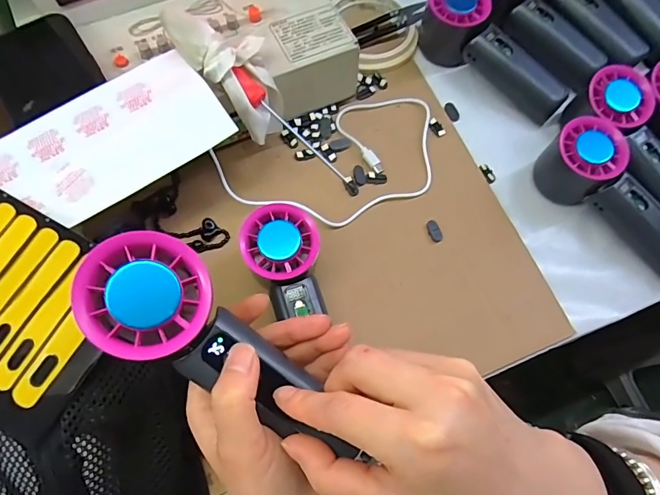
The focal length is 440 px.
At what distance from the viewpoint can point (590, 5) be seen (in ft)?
1.47

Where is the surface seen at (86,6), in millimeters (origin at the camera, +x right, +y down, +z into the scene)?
(-195, -190, 380)

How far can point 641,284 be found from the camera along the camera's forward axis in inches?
14.67

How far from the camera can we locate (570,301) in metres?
0.36

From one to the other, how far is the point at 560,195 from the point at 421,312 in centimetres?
16.5

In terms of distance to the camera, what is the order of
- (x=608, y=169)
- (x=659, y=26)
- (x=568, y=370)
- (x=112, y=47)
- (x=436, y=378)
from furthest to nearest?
(x=568, y=370)
(x=659, y=26)
(x=112, y=47)
(x=608, y=169)
(x=436, y=378)

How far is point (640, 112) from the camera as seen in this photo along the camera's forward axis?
0.38m

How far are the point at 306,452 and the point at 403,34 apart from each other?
1.395 ft

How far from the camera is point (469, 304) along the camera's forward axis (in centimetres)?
38.9

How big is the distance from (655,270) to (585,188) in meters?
0.09

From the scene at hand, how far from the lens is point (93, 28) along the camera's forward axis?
390 mm

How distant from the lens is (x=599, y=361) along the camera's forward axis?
0.93 meters

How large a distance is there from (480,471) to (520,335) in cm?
23.9

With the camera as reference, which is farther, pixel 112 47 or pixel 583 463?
pixel 112 47

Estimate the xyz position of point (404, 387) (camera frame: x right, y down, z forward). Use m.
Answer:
(0.030, 0.057, 0.170)

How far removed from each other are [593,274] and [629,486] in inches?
8.75

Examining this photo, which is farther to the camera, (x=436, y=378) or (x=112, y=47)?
(x=112, y=47)

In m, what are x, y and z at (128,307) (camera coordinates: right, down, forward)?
(-0.088, 0.028, 0.194)

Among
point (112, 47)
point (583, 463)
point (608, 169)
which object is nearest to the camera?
point (583, 463)

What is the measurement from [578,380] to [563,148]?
826 mm

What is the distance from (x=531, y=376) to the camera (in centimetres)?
107.9

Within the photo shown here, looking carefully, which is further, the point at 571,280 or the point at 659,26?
the point at 659,26

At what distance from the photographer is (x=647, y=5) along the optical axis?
0.45m
